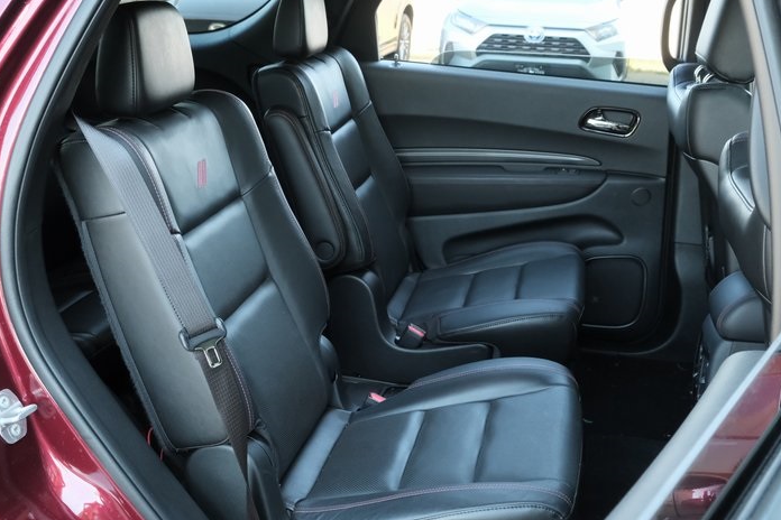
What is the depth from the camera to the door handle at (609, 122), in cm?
227.6
